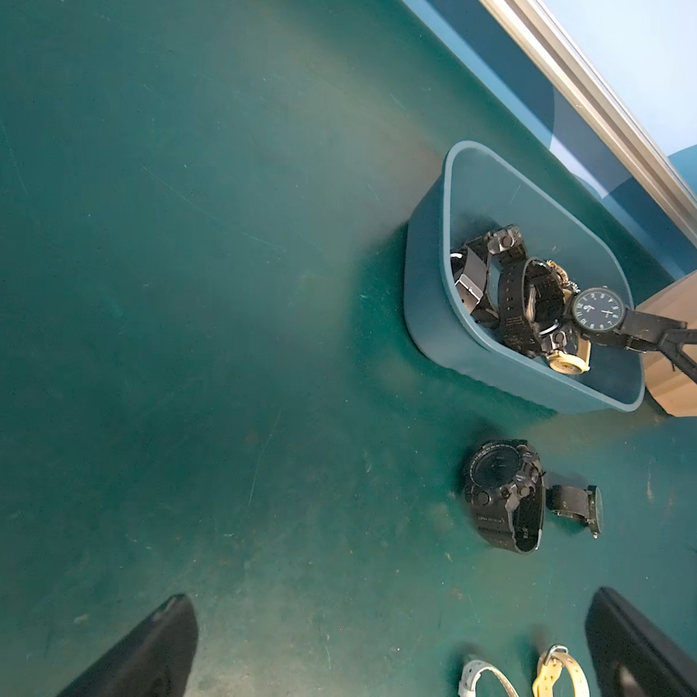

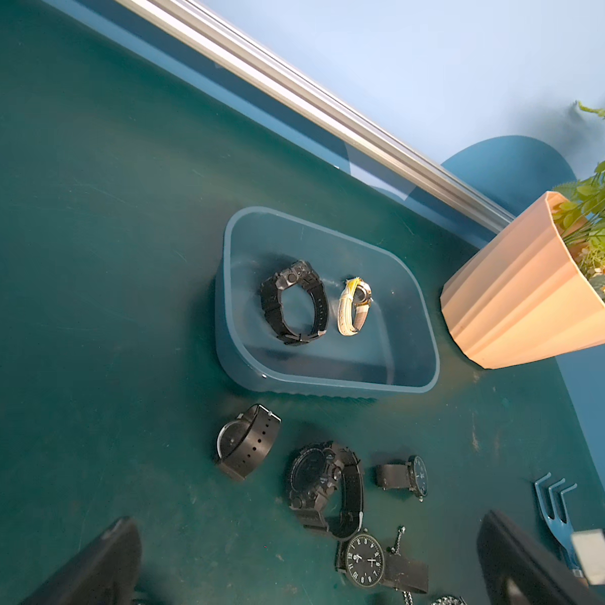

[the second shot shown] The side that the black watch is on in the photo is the right.
